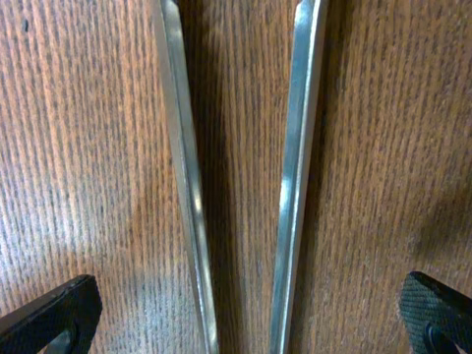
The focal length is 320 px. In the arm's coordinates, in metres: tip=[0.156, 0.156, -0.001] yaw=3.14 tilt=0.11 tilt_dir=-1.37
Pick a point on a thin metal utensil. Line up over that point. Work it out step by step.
Thin metal utensil: pixel (287, 262)
Where the gripper would land: (250, 266)
Offset right in the image ≈ 0.012 m
Offset up in the image ≈ 0.003 m
Image right, in the arm's axes = (cos(yaw), sin(yaw)) = (cos(3.14), sin(3.14)) = (-1.000, 0.002)
Image up, in the arm's axes = (-sin(yaw), cos(yaw)) = (-0.002, -1.000)
Move = offset right × image right + offset up × image up = 0.012 × (-1.000, 0.002) + 0.003 × (-0.002, -1.000) = (-0.012, -0.003) m
Target = tip + move = (0.156, 0.156) + (-0.012, -0.003) = (0.144, 0.153) m
Distance to move = √((-0.012)² + (-0.003)²) = 0.012 m
Lined up before moving (within 0.02 m)? 0.012 < 0.02, so yes
